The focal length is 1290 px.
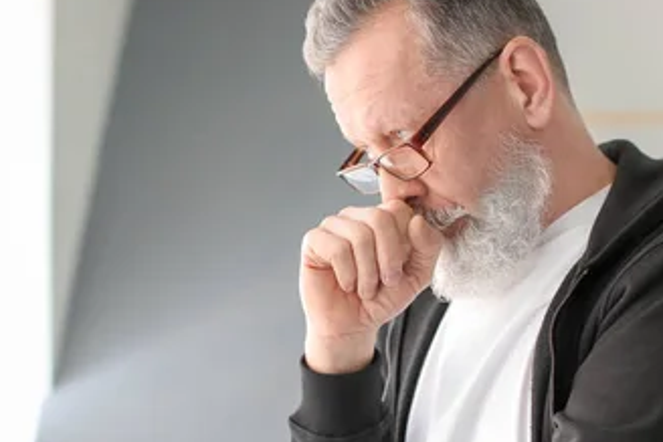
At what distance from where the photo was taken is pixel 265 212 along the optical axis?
2490 millimetres

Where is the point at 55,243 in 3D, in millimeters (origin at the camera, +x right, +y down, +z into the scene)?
(-490, 40, 2295)

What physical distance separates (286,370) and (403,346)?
1101 millimetres

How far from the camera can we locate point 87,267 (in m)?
2.43

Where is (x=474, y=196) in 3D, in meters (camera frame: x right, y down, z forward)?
(0.13, -0.02, 1.19)

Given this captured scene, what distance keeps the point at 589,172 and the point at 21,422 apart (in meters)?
1.24

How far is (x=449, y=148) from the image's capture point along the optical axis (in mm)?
1176

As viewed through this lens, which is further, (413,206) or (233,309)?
(233,309)

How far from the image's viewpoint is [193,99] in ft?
8.37

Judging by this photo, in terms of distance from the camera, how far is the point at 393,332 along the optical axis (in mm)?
1367

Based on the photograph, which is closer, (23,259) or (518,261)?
(518,261)

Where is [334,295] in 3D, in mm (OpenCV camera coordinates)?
(3, 70, 1202)

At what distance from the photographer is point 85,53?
2394mm

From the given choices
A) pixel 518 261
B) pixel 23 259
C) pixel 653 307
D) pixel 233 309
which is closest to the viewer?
pixel 653 307

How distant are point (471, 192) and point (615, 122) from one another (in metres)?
2.42

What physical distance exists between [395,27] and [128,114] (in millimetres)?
1438

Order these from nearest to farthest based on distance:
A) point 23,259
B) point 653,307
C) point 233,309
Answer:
point 653,307
point 23,259
point 233,309

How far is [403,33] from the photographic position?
1.17 metres

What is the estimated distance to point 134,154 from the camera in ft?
8.23

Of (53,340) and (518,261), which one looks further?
(53,340)

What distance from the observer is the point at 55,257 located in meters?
2.30

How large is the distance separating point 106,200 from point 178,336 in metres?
0.30

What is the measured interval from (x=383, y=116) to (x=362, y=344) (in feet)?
0.72
